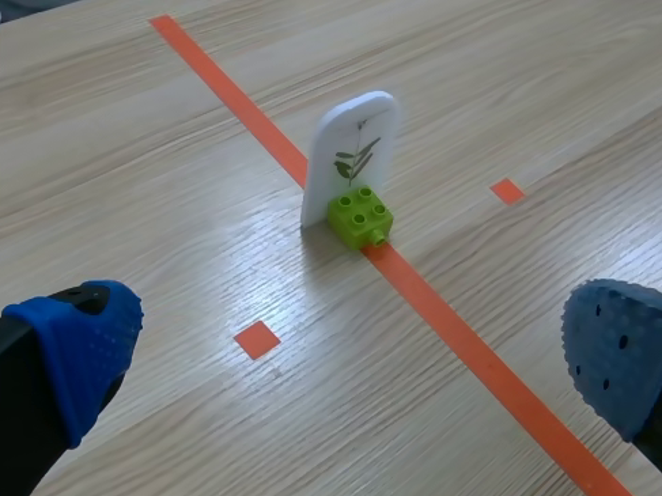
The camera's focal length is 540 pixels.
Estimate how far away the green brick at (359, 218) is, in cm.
35.7
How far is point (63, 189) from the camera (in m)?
0.365
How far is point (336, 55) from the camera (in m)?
0.451
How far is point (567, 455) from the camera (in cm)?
28.6
